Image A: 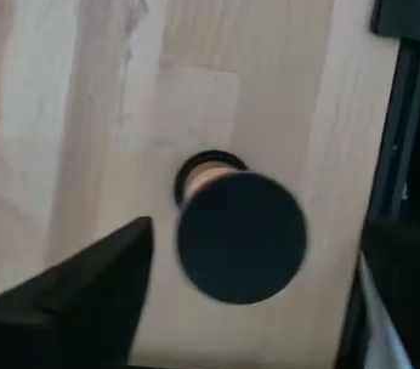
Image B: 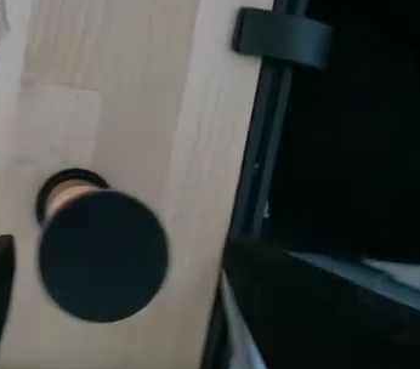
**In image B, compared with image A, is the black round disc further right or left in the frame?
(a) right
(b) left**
b

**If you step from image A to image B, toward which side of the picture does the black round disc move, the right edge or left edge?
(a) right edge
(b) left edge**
b

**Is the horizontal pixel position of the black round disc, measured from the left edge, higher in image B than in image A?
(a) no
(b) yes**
a

